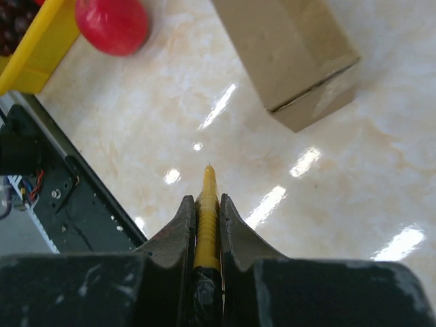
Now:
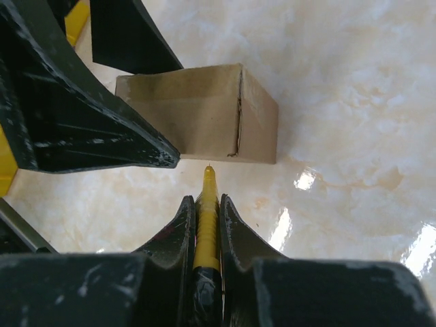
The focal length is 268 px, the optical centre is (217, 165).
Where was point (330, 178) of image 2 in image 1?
[412, 158]
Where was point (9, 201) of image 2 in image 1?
[42, 100]
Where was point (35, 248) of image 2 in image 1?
[65, 154]
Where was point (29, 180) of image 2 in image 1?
[67, 83]
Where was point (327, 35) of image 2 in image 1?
out of view
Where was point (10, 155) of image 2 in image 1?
[52, 51]
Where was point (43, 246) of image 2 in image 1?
[73, 154]
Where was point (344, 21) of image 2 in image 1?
out of view
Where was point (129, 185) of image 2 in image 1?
[182, 114]
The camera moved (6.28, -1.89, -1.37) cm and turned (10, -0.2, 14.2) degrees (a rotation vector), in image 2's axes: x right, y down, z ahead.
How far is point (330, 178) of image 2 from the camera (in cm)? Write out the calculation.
Match in image 1: (412, 158)
Lens distortion: small
With the camera's turn undone = (412, 158) rotated by (-10, 0.2, -14.2) degrees = (411, 157)
Disparity in x = 411 - 330 = 81 px
Pixels from centre = 411 - 217 = 194 px
Depth = (focal length * move right - pixels from centre * move ahead) / disparity = (268 * 6.28 - 194 * (-1.37)) / 81 = (1683.04 - (-265.78)) / 81 = 1948.82 / 81 = 24.1 cm
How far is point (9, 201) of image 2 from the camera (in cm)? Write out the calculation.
Match in image 1: (42, 100)
Lens distortion: small
With the camera's turn undone = (42, 100) rotated by (-10, 0.2, -14.2) degrees = (41, 191)
Disparity in x = 41 - 9 = 32 px
Pixels from centre = 41 - 217 = -176 px
Depth = (focal length * move right - pixels from centre * move ahead) / disparity = (268 * 6.28 - (-176) * (-1.37)) / 32 = (1683.04 - 241.12) / 32 = 1441.92 / 32 = 45.1 cm
